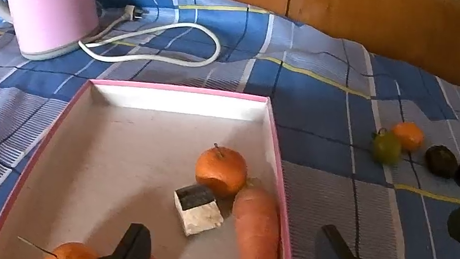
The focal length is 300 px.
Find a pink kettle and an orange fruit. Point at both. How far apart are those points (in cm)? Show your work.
Pink kettle: pixel (51, 7), depth ~ 34.4 cm
Orange fruit: pixel (222, 168), depth ~ 21.1 cm
Gap across the image ~ 32.9 cm
Depth gap = 34.4 - 21.1 = 13.3 cm
Distance = sqrt(gap across the image**2 + depth gap**2) = sqrt(32.9**2 + 13.3**2) = 35.5 cm
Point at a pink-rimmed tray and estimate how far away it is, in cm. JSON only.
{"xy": [109, 165], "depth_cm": 23.8}
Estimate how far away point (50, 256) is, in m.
0.142
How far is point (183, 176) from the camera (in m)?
0.239
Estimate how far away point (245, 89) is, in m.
0.344
